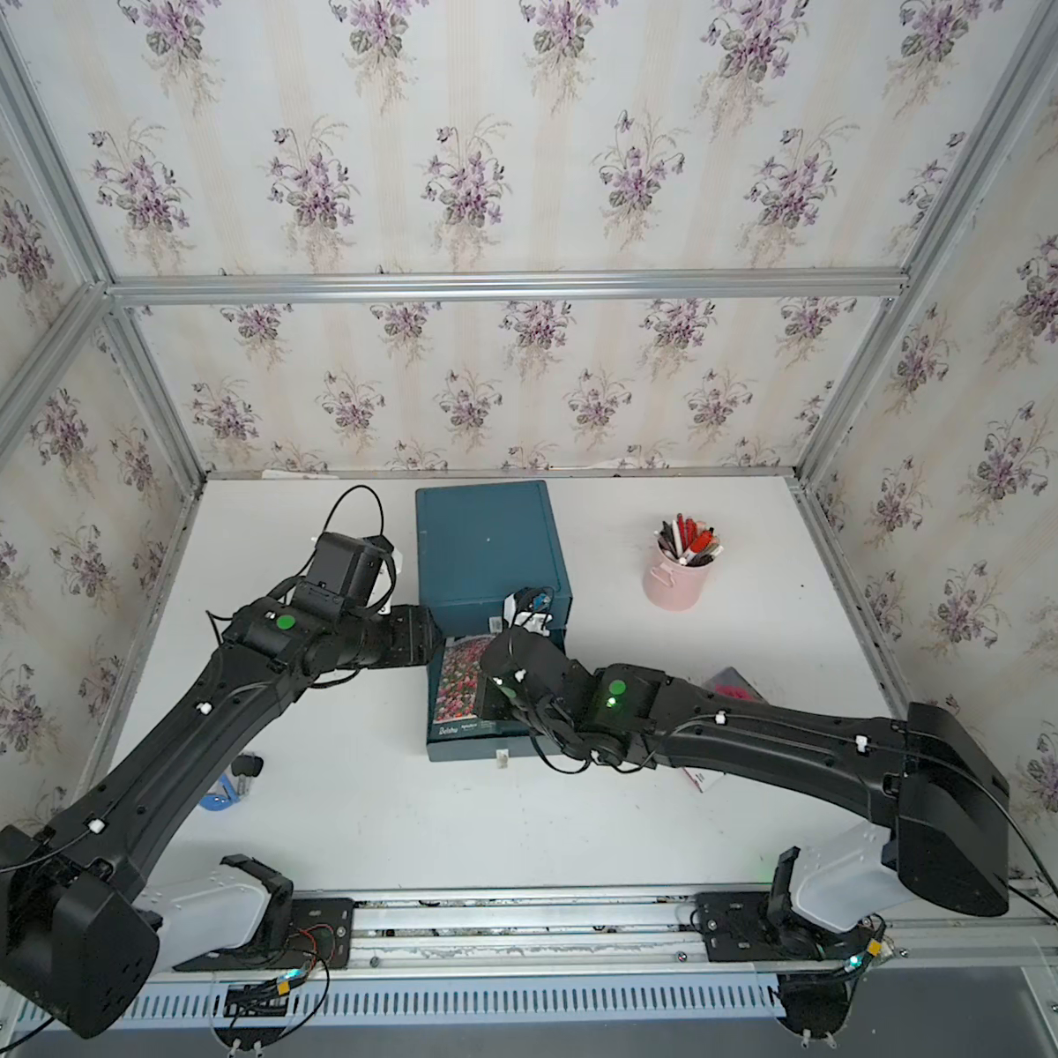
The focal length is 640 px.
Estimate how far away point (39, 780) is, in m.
0.835
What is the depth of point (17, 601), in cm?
80.3
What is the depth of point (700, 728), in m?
0.513
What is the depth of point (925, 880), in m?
0.450
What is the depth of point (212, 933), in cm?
56.3
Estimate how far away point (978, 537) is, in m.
0.879
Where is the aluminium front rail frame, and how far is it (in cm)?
(530, 958), 73.6 cm
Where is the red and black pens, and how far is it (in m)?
(680, 539), 1.001 m
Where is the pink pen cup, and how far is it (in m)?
(673, 585), 0.973 m
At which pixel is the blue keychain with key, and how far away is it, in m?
(245, 768), 0.843 m
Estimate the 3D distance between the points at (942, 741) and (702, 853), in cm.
47.2
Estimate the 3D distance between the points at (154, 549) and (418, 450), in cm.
49.9
